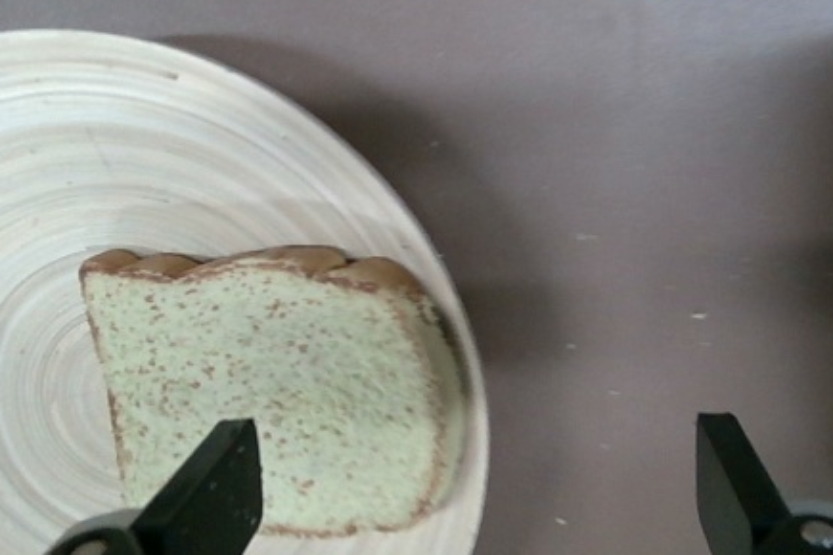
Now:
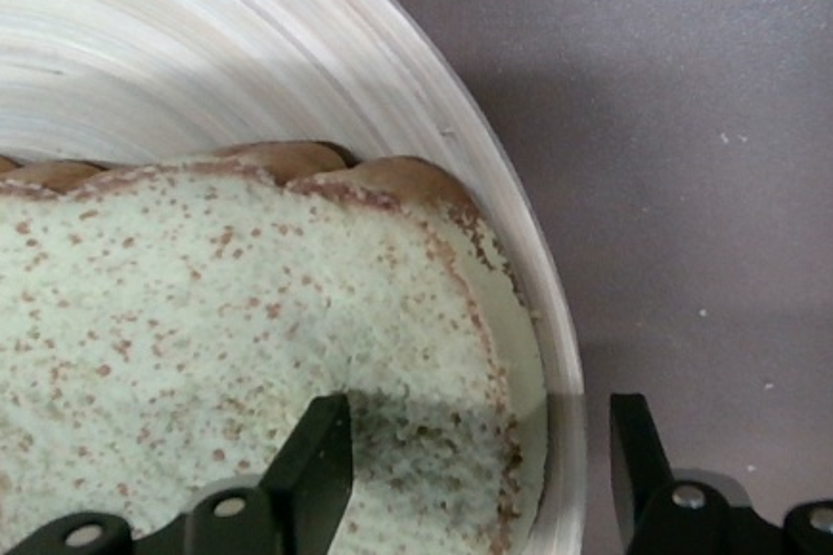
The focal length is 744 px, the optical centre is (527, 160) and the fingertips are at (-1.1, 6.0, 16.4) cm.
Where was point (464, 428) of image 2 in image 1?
[413, 415]
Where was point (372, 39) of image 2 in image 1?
[362, 193]
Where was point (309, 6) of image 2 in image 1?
[324, 172]
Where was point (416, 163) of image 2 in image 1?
[386, 262]
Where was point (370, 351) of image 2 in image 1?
[360, 371]
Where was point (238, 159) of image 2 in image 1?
[283, 261]
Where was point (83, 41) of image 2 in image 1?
[184, 183]
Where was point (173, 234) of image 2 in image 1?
[243, 303]
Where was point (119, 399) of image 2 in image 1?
[205, 402]
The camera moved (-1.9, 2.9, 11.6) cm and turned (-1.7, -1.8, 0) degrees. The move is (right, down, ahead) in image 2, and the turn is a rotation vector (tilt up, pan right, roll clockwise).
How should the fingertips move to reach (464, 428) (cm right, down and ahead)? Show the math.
Same point in image 1: (413, 415)
Lens distortion: small, but there's too little parallax to triangulate reliably
Depth by eye ≈ 14.8 cm
Right of the camera = (x − centre x) × depth / focal length = (464 − 527) × 14.8 / 744 = -1.3 cm
Down from the camera = (y − centre y) × depth / focal length = (428 − 160) × 14.8 / 744 = 5.3 cm
Offset = (right, down, depth) − fingertips = (-1.3, 5.3, 14.8) − (-1.1, 6.0, 16.4) = (-0.2, -0.7, -1.6) cm
Between the fingers? yes
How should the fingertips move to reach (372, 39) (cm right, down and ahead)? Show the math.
Same point in image 1: (362, 193)
Lens distortion: small
Corrected for the turn = (362, 193) rotated by (1.7, 1.8, 0) degrees = (386, 171)
Shift in y = 171 − 39 = 132 px
Pixels from centre = 171 − 160 = 11 px
Depth = (focal length × move down − pixels from centre × move ahead) / shift = (744 × 2.9 − 11 × 11.6) / 132 = (2157.6 − 127.6) / 132 = 2030 / 132 = 15.4 cm
Right of the camera = (x − centre x) × depth / focal length = (372 − 527) × 15.4 / 744 = -3.2 cm
Down from the camera = (y − centre y) × depth / focal length = (39 − 160) × 15.4 / 744 = -2.5 cm
Offset = (right, down, depth) − fingertips = (-3.2, -2.5, 15.4) − (-1.1, 6.0, 16.4) = (-2.1, -8.5, -1.0) cm
Between the fingers? no
